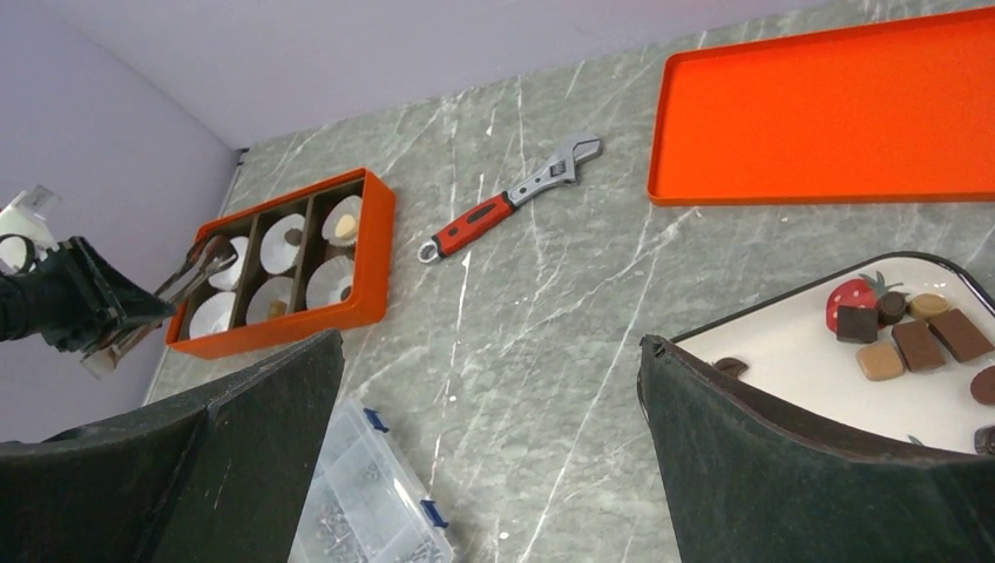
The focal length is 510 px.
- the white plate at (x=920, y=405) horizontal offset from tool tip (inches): right by 12.2
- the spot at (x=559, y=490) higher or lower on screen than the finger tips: lower
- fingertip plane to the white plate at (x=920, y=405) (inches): 3.4
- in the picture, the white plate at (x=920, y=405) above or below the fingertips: below
